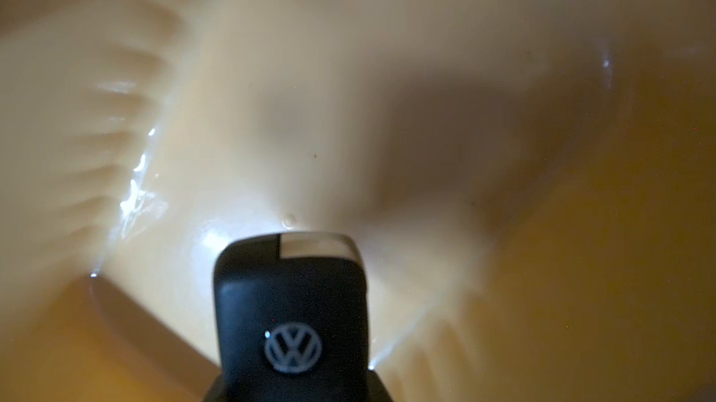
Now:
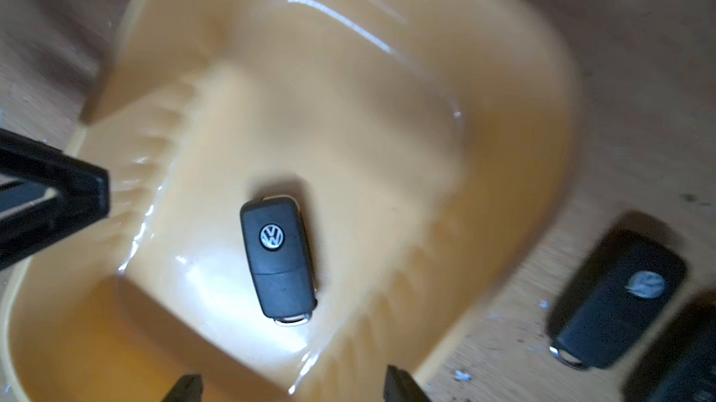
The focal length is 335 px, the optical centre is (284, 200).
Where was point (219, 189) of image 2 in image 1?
[221, 168]
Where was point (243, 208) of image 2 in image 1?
moved
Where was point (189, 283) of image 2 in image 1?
[184, 289]
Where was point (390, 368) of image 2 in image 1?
moved
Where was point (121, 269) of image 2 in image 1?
[97, 267]
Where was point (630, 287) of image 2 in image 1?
out of view
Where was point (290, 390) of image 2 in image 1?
out of view
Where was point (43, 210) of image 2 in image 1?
moved
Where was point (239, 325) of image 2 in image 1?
hidden
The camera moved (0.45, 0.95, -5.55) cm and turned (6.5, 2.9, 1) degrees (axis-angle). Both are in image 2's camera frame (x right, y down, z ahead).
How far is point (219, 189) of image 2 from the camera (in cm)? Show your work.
Same point in image 1: (221, 168)
Lens distortion: small
With the camera's turn undone = (221, 168) rotated by (-6.5, -2.9, -1) degrees = (203, 207)
Parallax in y = 207 - 189 = 18 px
Pixels from centre = 207 - 200 = 7 px
Depth = (focal length * move down - pixels from centre * move ahead) / parallax = (335 * 0.95 - 7 * (-5.55)) / 18 = (318.25 - (-38.85)) / 18 = 357.1 / 18 = 19.8 cm
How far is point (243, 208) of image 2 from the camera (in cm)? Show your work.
Same point in image 1: it moved, so can't triangulate
Depth by eye ≈ 17.7 cm
